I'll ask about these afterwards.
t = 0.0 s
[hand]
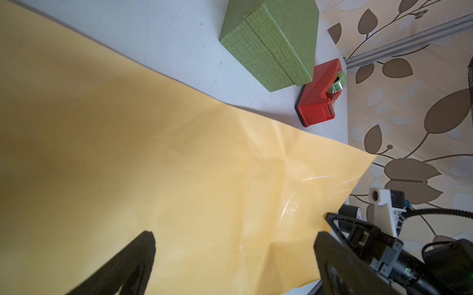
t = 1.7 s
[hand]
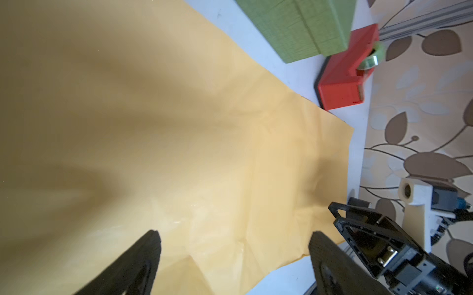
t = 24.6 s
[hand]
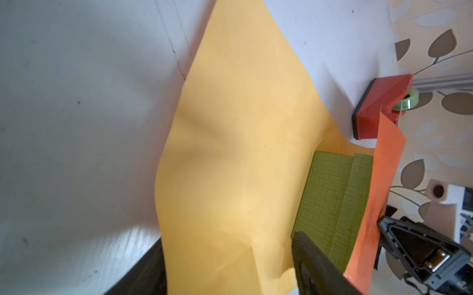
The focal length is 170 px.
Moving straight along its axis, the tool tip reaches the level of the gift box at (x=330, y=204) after 3.7 in.
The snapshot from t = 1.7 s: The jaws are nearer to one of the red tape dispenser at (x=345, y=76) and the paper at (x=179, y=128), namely the paper.
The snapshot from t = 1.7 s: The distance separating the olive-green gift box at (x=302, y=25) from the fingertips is 7.6 in.
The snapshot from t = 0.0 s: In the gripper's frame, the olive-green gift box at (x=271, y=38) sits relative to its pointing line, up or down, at 4.3 in up.
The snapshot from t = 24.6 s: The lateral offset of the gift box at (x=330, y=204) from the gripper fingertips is 4.8 in right.
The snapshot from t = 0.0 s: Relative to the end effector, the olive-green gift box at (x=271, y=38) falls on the right.
